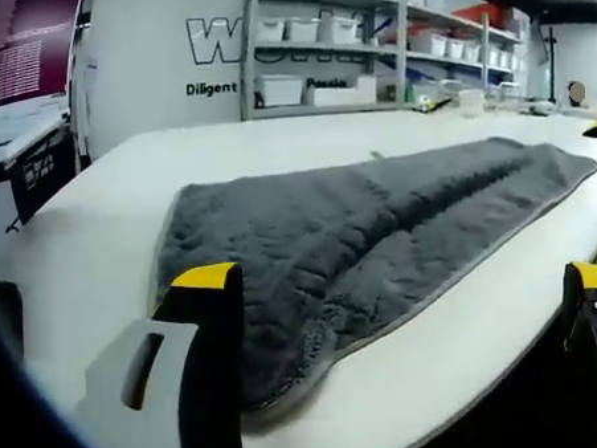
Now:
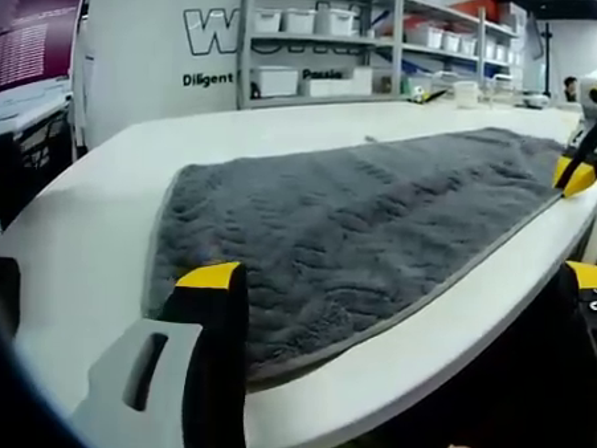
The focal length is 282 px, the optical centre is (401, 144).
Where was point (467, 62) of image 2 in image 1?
[472, 69]
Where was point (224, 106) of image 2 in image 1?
[228, 116]
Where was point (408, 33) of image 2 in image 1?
[411, 41]
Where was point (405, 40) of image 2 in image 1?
[409, 48]
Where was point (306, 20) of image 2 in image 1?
[309, 28]
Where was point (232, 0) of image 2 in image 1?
[235, 9]
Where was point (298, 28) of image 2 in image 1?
[301, 37]
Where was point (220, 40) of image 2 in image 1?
[223, 49]
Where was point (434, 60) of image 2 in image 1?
[438, 67]
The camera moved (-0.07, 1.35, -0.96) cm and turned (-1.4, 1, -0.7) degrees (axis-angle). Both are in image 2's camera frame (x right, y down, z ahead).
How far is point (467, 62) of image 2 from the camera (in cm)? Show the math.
Same point in image 1: (472, 69)
Lens distortion: small
Without the rotation = (472, 69) rotated by (1.4, -1, 0.7) degrees = (468, 63)
Shift in x = 468 - 467 = 1 px, too small to triangulate
Depth by eye: about 424.5 cm
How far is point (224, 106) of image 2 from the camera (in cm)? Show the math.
Same point in image 1: (228, 116)
Lens distortion: too large to triangulate
Depth by eye: about 233.7 cm
